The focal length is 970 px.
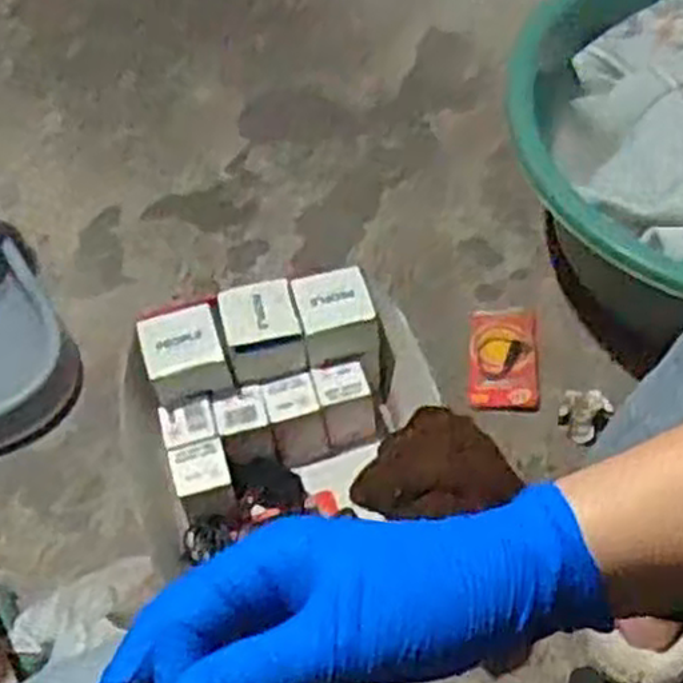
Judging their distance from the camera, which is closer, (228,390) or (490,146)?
(228,390)

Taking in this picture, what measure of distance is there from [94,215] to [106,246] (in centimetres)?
5.1

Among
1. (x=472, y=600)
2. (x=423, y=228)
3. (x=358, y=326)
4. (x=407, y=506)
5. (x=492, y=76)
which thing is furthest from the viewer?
(x=492, y=76)

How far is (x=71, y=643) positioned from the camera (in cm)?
73.9

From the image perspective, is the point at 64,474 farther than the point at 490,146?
No

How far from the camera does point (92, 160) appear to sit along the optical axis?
1246 mm

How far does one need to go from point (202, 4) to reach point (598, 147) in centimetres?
75.2

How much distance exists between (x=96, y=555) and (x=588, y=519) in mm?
669

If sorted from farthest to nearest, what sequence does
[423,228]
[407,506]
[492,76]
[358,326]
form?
[492,76], [423,228], [358,326], [407,506]

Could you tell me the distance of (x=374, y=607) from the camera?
0.283m

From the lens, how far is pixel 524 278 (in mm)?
1012

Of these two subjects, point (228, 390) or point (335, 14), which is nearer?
point (228, 390)

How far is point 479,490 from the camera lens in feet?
2.405

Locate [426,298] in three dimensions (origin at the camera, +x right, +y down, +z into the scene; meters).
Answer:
(0.090, -0.044, 1.014)

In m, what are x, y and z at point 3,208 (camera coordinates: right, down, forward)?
(-0.370, -0.144, 1.123)

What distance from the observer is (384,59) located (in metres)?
1.452

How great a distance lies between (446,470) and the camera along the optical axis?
744 mm

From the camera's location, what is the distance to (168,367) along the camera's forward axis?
853 mm

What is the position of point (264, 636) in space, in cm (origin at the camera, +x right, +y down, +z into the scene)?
(-2.2, 8.6, 27.9)

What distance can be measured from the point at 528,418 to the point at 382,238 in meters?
0.270

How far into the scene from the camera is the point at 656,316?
839 mm

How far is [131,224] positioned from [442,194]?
1.145 ft

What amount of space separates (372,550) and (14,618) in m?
0.626
